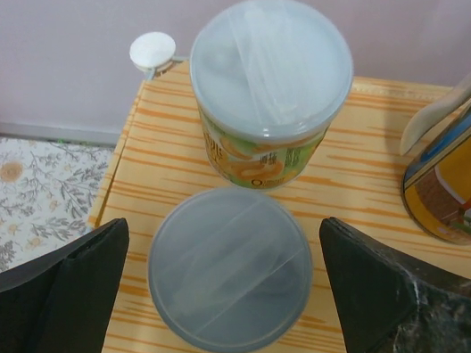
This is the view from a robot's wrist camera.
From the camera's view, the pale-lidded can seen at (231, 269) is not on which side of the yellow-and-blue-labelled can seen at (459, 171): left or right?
Right
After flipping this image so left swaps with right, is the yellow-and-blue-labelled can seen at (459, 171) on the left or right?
Left
